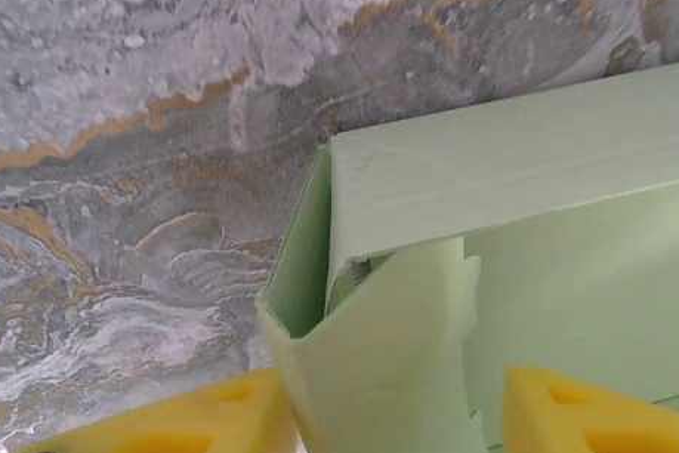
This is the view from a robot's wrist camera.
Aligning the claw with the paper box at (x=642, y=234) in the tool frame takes 54 millimeters right and 5 millimeters up.
